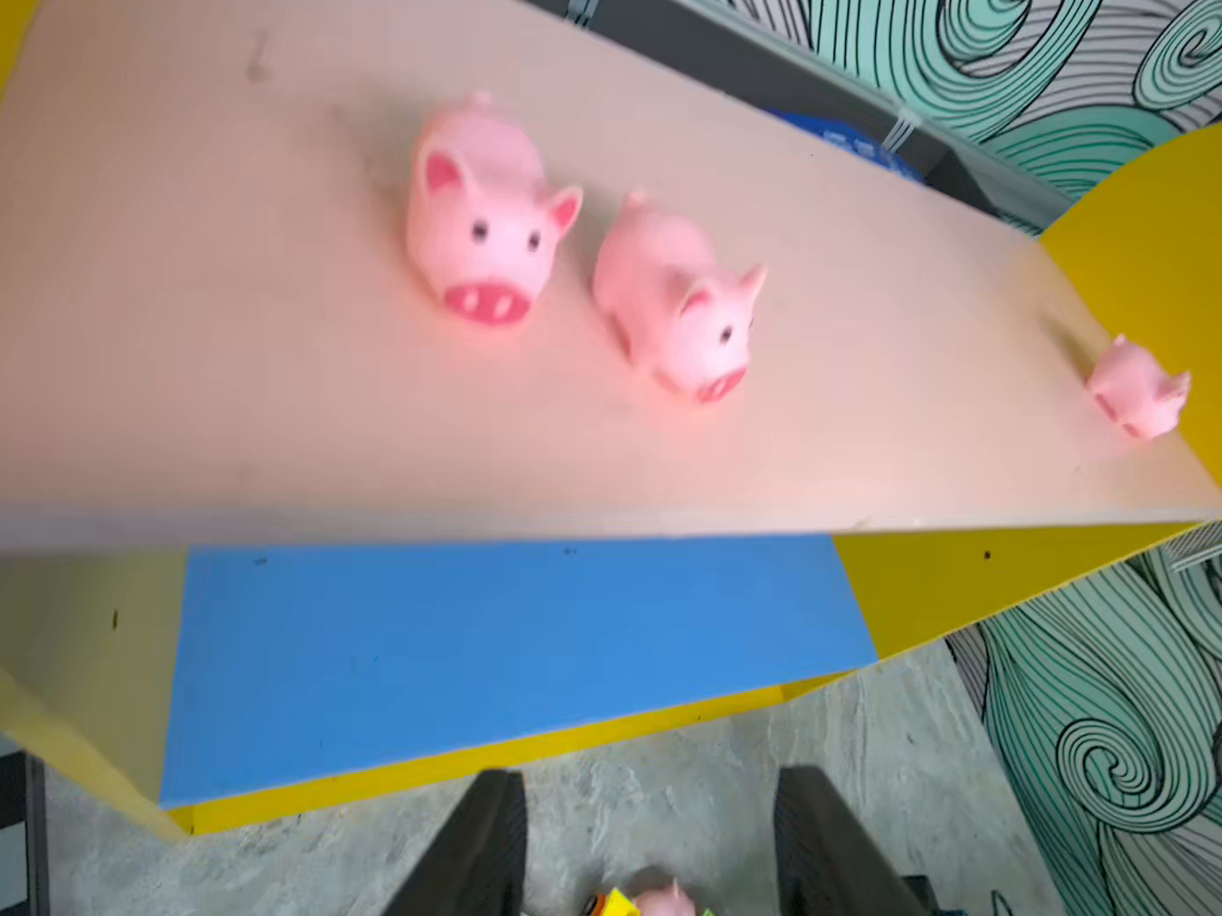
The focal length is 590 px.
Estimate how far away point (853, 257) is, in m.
0.245
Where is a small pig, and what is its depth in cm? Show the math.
Position in the image: (675, 304)
Edges: (598, 257), (747, 341)
Apparent span = sqrt((747 - 598)**2 + (341 - 257)**2) = 171 px
Physical span ~ 4.2 cm
Distance from the camera = focal length * physical span / apparent span = 590 * 4.2 / 171 = 14.5 cm
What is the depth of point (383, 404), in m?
0.110
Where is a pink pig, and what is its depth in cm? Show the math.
Position in the image: (488, 219)
Edges: (422, 275), (538, 155)
Apparent span = sqrt((538 - 422)**2 + (275 - 155)**2) = 167 px
Physical span ~ 3.5 cm
Distance from the camera = focal length * physical span / apparent span = 590 * 3.5 / 167 = 12.4 cm
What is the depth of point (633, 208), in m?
0.143
